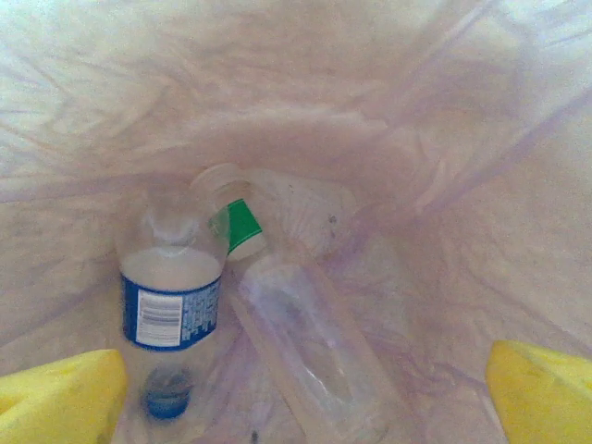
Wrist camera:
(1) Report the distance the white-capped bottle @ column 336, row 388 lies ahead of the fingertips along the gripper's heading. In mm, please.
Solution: 122 mm.
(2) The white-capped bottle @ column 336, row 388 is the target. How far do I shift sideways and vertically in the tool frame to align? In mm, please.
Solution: 26 mm right / 152 mm down.
